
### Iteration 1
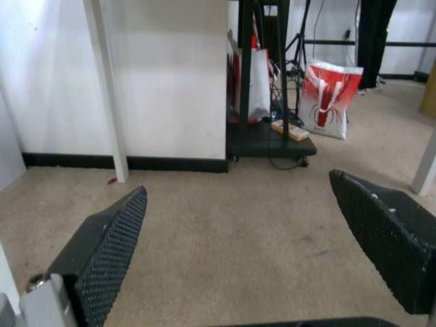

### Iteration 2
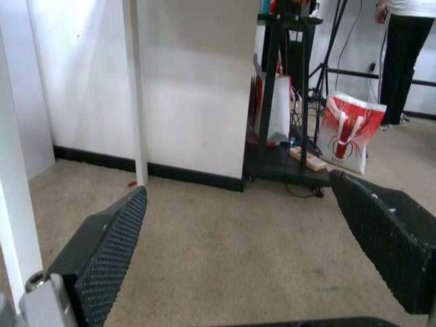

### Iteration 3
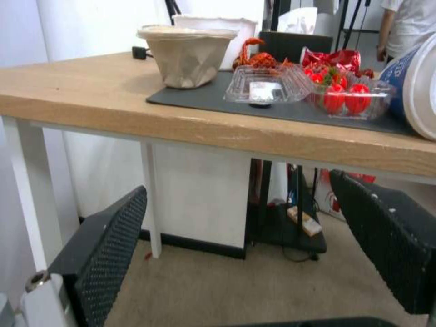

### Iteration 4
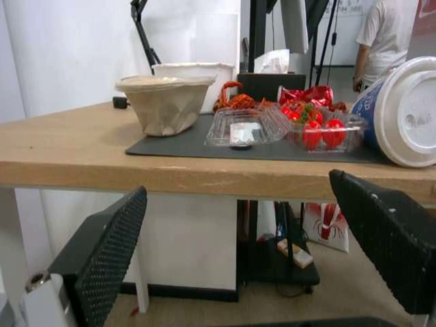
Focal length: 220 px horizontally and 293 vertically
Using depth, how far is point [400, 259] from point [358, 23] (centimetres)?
I get 281.6cm.

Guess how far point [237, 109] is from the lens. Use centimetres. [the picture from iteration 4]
Estimated at 47.9cm.

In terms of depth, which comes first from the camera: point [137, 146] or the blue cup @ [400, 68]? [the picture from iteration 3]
The blue cup @ [400, 68], I think.

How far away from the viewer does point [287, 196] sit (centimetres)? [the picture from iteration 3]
The depth is 136.8cm.

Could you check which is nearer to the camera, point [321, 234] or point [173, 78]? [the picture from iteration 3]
Point [173, 78], I think.

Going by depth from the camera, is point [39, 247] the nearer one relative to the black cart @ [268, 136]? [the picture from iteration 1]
Yes.

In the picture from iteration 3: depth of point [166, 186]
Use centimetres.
Somewhere near 105.4cm.

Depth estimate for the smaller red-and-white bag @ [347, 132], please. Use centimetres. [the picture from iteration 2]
Approximately 122.4cm.

